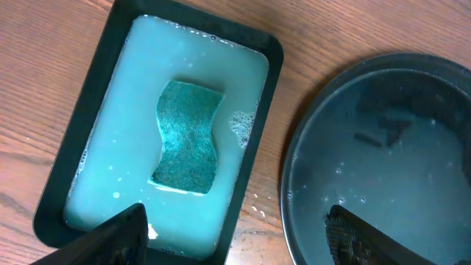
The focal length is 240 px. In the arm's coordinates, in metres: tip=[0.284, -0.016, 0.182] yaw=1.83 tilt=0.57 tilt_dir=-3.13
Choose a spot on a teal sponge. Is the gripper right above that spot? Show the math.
Teal sponge: at (188, 136)
Where the gripper would land: (213, 178)
Gap right in the picture ≈ -0.028 m
Gap up in the picture ≈ 0.044 m
Picture right, in the arm's axes = (cos(yaw), sin(yaw)) = (cos(1.83), sin(1.83)) = (-0.256, 0.967)
Picture up, in the arm's axes = (-sin(yaw), cos(yaw)) = (-0.967, -0.256)
Move = gap right · picture right + gap up · picture up = -0.028 · (-0.256, 0.967) + 0.044 · (-0.967, -0.256) = (-0.035, -0.038) m
Goal = tip + move = (0.284, -0.016) + (-0.035, -0.038) = (0.249, -0.054) m
Distance to move = √((-0.035)² + (-0.038)²) = 0.052 m
Lined up (within 0.02 m)? 0.052 ≥ 0.02, so no
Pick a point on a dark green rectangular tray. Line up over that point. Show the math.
Dark green rectangular tray: at (89, 96)
Where the gripper would land: (213, 178)
Gap right in the picture ≈ -0.129 m
Gap up in the picture ≈ 0.084 m
Picture right, in the arm's axes = (cos(yaw), sin(yaw)) = (cos(1.83), sin(1.83)) = (-0.256, 0.967)
Picture up, in the arm's axes = (-sin(yaw), cos(yaw)) = (-0.967, -0.256)
Move = gap right · picture right + gap up · picture up = -0.129 · (-0.256, 0.967) + 0.084 · (-0.967, -0.256) = (-0.048, -0.146) m
Goal = tip + move = (0.284, -0.016) + (-0.048, -0.146) = (0.236, -0.162) m
Distance to move = √((-0.048)² + (-0.146)²) = 0.154 m
Lined up to begin with (within 0.02 m)? 0.154 ≥ 0.02, so no
